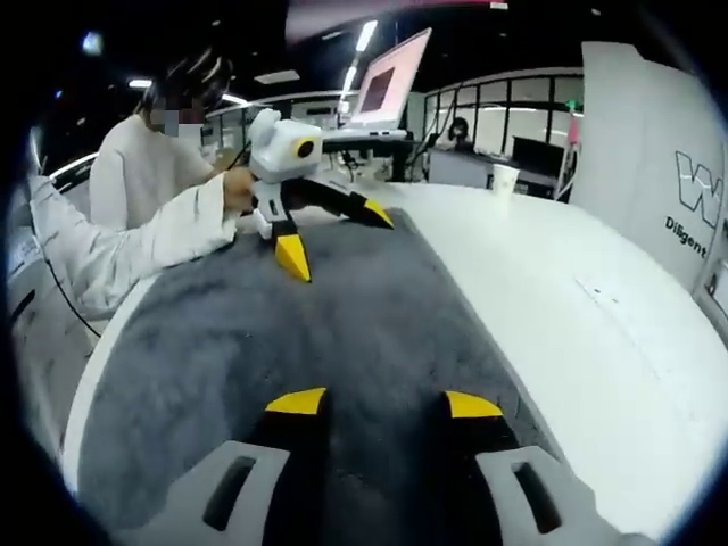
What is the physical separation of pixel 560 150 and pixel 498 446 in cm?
329.5

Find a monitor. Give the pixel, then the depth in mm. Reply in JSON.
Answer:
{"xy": [387, 80], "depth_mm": 403}

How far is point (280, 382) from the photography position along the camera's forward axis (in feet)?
0.403

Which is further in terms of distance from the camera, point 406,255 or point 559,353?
point 406,255

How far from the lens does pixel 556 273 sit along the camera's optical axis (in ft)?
0.789

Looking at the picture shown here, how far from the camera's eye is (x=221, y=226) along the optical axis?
0.799 ft

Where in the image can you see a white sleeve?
(171, 228)

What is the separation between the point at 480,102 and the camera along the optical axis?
142.22 inches

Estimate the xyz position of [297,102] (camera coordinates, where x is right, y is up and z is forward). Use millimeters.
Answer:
(-2006, 4510, 4514)

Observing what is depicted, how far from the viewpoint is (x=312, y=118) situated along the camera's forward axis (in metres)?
4.825

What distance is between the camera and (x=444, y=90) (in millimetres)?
4572

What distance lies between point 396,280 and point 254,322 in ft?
0.403

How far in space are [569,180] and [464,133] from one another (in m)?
1.568

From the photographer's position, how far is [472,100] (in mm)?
3801

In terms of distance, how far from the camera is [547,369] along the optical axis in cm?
13.2

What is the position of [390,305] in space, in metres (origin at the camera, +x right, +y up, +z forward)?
(0.010, -0.017, 0.183)

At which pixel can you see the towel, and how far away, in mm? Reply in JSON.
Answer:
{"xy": [284, 319], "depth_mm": 166}

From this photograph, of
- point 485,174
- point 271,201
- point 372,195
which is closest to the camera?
point 271,201

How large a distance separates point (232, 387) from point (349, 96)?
6.663m

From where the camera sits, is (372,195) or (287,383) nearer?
(287,383)
